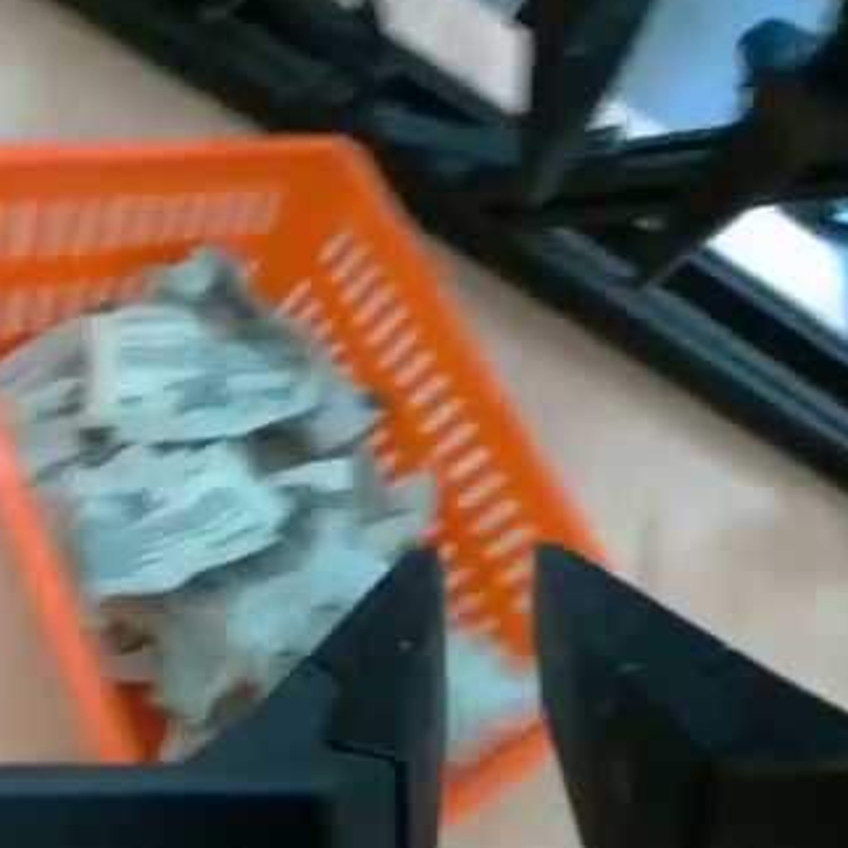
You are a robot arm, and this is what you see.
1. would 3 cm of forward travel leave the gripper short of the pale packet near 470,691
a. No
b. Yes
b.
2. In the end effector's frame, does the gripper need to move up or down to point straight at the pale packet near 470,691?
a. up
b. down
b.
